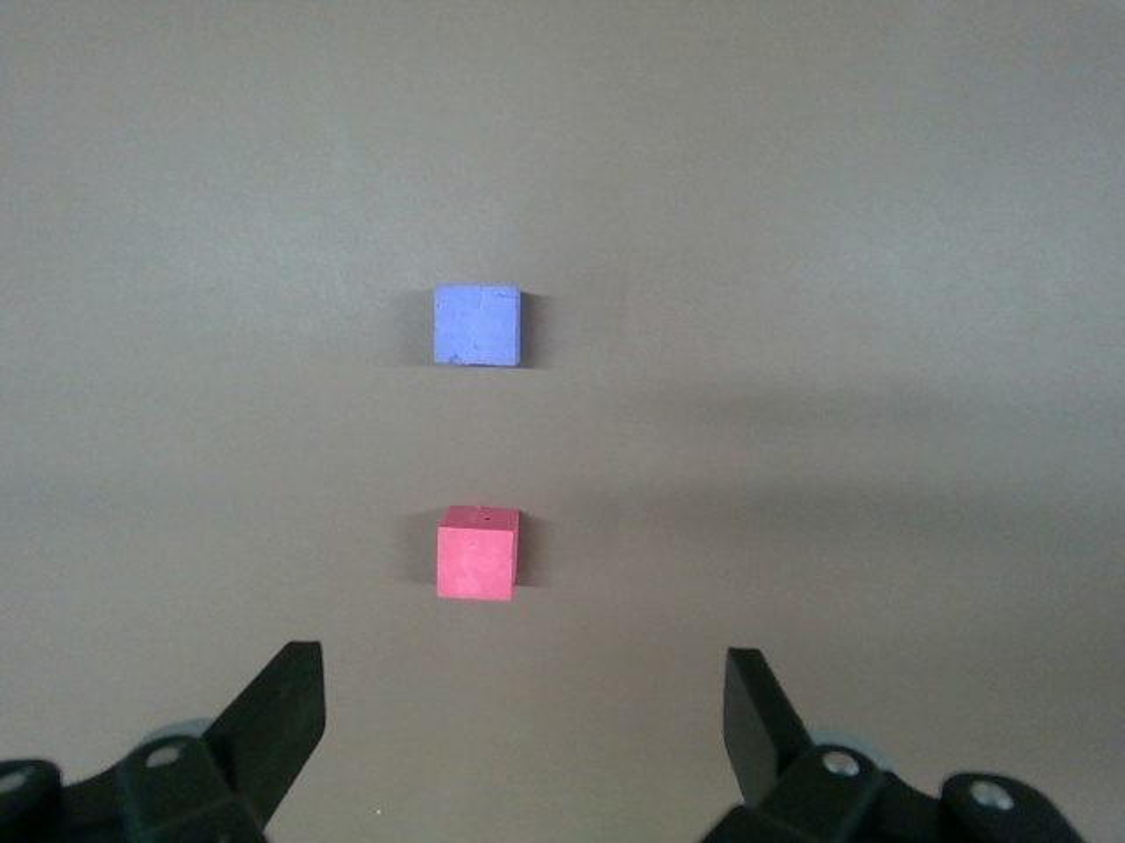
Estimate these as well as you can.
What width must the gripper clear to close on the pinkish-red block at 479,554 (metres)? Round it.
0.06 m, roughly.

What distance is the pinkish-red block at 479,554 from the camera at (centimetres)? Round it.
54 cm from the camera.

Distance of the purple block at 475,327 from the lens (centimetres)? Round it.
Approximately 51 cm.

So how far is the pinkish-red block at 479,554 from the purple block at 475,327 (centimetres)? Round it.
18 cm or so.

